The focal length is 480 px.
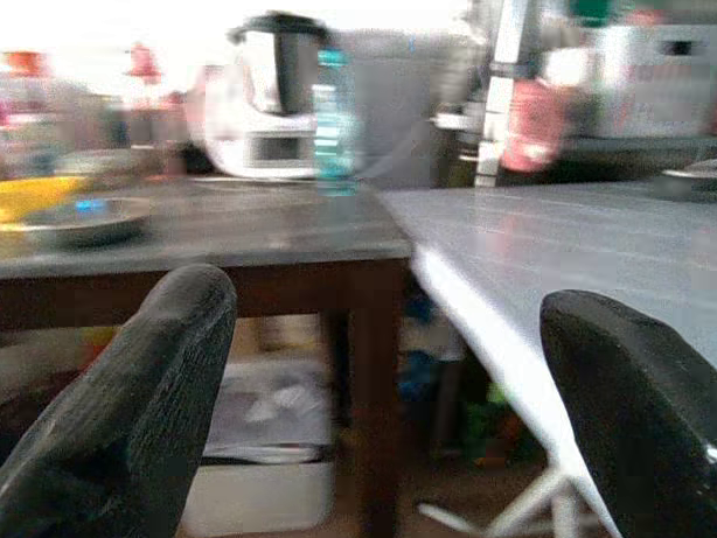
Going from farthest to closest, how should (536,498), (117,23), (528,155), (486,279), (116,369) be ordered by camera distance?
(117,23) > (528,155) > (536,498) > (486,279) > (116,369)

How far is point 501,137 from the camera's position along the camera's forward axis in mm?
808

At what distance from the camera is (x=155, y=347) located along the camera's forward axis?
67 millimetres

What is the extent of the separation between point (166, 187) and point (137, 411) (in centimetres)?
92.5

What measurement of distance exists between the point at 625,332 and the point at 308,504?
1.017m

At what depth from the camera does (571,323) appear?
0.091 m

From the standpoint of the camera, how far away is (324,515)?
40.00 inches

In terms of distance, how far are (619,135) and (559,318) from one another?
950 mm

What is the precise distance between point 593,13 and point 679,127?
0.338 meters

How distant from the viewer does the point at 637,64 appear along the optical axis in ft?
2.763

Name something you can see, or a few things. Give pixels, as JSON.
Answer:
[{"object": "clear bottle", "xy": [334, 120]}]

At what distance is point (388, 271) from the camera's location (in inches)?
22.79

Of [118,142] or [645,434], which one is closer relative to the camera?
[645,434]

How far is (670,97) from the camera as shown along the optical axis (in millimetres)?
874

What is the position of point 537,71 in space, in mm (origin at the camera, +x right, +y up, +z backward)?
(401, 442, -1053)

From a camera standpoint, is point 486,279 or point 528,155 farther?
point 528,155

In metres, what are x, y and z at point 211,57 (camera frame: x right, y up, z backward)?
(-0.338, 0.488, -1.084)

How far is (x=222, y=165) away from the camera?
0.898 m
